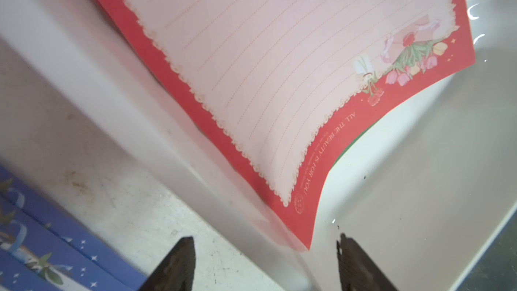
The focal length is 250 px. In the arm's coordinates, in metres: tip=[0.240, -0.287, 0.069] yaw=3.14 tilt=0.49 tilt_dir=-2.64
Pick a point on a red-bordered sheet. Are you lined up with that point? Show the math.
Red-bordered sheet: at (289, 8)
Where the gripper would land: (265, 252)
Gap right in the picture ~ 0.036 m
Gap up in the picture ~ 0.091 m
Picture right, in the arm's axes = (cos(yaw), sin(yaw)) = (cos(3.14), sin(3.14)) = (-1.000, 0.002)
Picture up, in the arm's axes = (-sin(yaw), cos(yaw)) = (-0.002, -1.000)
Move = gap right * picture right + gap up * picture up = 0.036 * (-1.000, 0.002) + 0.091 * (-0.002, -1.000) = (-0.036, -0.091) m
Goal = tip + move = (0.240, -0.287) + (-0.036, -0.091) = (0.204, -0.378) m
Length of the move = sqrt((-0.036)**2 + (-0.091)**2) = 0.098 m
Lined up (within 0.02 m)? 0.098 >= 0.02, so no
